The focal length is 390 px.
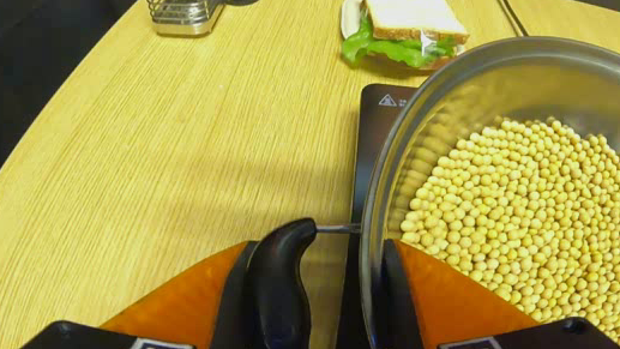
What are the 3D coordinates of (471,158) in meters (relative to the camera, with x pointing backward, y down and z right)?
(-0.217, -0.006, 0.097)

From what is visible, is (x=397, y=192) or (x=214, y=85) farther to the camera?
(x=214, y=85)

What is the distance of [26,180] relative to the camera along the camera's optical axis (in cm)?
27.7

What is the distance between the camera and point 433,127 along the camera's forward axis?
19.4 centimetres

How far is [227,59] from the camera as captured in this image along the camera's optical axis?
0.378m

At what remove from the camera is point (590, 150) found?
0.218 metres

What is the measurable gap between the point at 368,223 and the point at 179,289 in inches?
2.71

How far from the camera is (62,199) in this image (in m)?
0.273

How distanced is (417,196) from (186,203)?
0.563 feet

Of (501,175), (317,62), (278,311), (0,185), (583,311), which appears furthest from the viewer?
(317,62)

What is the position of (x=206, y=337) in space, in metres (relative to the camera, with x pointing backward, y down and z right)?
(-0.091, 0.051, -0.026)

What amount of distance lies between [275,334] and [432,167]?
144 mm

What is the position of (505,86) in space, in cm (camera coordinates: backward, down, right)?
(-20.6, -5.4, 11.9)

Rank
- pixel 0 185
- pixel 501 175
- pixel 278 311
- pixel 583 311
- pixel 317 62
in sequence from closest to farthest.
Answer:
pixel 278 311
pixel 583 311
pixel 501 175
pixel 0 185
pixel 317 62

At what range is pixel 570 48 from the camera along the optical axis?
0.191 metres

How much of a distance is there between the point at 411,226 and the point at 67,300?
241 mm

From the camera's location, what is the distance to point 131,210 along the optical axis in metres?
0.276

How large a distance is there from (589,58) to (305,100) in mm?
246

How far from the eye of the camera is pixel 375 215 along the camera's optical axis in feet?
0.453

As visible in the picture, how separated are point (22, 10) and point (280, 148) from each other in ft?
1.757

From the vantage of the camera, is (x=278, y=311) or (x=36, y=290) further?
(x=36, y=290)

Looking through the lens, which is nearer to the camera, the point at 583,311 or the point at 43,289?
the point at 583,311

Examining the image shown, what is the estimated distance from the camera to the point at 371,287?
122mm
